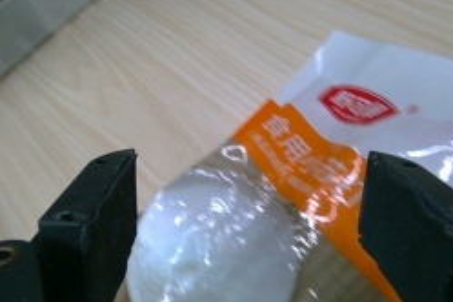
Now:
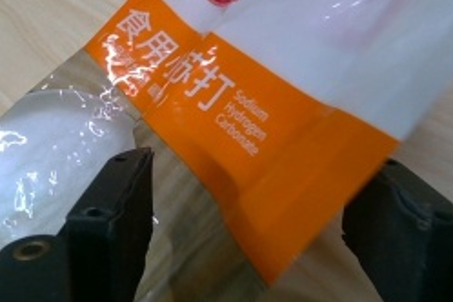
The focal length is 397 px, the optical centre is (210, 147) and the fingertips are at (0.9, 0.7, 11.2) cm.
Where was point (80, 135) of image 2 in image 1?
[238, 207]
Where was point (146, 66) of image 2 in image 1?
[286, 160]
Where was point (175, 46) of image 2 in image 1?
[308, 148]
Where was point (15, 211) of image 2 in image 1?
[185, 262]
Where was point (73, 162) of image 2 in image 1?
[232, 229]
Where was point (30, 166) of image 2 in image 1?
[193, 227]
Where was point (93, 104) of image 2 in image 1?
[246, 184]
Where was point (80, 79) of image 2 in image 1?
[234, 162]
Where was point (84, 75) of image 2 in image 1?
[235, 160]
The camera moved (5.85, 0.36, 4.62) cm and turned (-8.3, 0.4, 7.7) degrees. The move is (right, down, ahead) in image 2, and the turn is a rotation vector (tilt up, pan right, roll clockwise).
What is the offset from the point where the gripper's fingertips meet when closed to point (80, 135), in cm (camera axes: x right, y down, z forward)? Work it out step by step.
Same point in image 1: (238, 207)
Lens distortion: small
Without the rotation = (238, 207) rotated by (8.3, -0.4, -7.7) degrees = (239, 145)
Shift in x = 239 − 80 = 159 px
Pixels from centre = 239 − 210 = 29 px
Depth = (focal length × move right − pixels from centre × move ahead) ÷ shift = (397 × 5.85 − 29 × 4.62) ÷ 159 = (2322.45 − 133.98) ÷ 159 = 2188.47 ÷ 159 = 13.8 cm
Right of the camera = (x − centre x) × depth ÷ focal length = (80 − 210) × 13.8 ÷ 397 = -4.5 cm
Down from the camera = (y − centre y) × depth ÷ focal length = (135 − 147) × 13.8 ÷ 397 = -0.4 cm
Offset = (right, down, depth) − fingertips = (-4.5, -0.4, 13.8) − (0.9, 0.7, 11.2) = (-5.4, -1.1, 2.6) cm
Between the fingers? no
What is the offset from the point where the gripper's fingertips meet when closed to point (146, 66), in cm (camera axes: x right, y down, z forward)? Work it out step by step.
Same point in image 1: (286, 160)
Lens distortion: small
Without the rotation = (286, 160) rotated by (8.3, -0.4, -7.7) degrees = (281, 92)
Shift in x = 281 − 146 = 135 px
Pixels from centre = 281 − 210 = 71 px
Depth = (focal length × move right − pixels from centre × move ahead) ÷ shift = (397 × 5.85 − 71 × 4.62) ÷ 135 = (2322.45 − 328.02) ÷ 135 = 1994.43 ÷ 135 = 14.8 cm
Right of the camera = (x − centre x) × depth ÷ focal length = (146 − 210) × 14.8 ÷ 397 = -2.4 cm
Down from the camera = (y − centre y) × depth ÷ focal length = (66 − 147) × 14.8 ÷ 397 = -3.0 cm
Offset = (right, down, depth) − fingertips = (-2.4, -3.0, 14.8) − (0.9, 0.7, 11.2) = (-3.3, -3.7, 3.6) cm
Between the fingers? no
